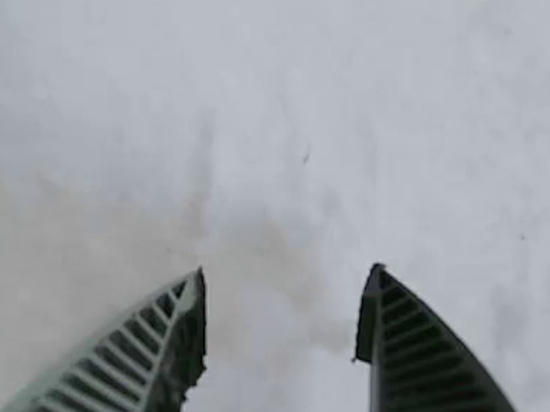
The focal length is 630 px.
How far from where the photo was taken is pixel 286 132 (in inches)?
5.61

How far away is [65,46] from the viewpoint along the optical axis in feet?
0.473

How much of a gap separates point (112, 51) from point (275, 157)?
0.045 metres

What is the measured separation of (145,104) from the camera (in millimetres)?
144

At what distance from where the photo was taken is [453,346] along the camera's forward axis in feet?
0.340

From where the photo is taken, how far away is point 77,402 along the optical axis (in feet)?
0.295

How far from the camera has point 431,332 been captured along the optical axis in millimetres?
107

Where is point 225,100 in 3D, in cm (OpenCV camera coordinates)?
(-1.1, -2.4, 14.3)

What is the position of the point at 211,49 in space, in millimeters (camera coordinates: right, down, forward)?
(-15, -36, 142)

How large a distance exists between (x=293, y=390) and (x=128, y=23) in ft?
0.302

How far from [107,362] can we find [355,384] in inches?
2.57

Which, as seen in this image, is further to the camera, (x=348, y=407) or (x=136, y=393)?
(x=348, y=407)

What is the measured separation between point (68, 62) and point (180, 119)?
0.030 meters

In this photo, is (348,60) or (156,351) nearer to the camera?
(156,351)

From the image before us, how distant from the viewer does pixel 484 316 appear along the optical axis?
0.142 metres

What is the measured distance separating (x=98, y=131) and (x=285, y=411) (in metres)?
0.077

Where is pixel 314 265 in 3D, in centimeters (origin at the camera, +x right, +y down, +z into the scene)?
(0.9, 1.3, 14.4)

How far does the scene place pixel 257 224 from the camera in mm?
144

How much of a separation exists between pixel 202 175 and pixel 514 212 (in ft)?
0.226

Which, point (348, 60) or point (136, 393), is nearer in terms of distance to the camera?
point (136, 393)

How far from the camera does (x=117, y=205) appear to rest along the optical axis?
0.146m
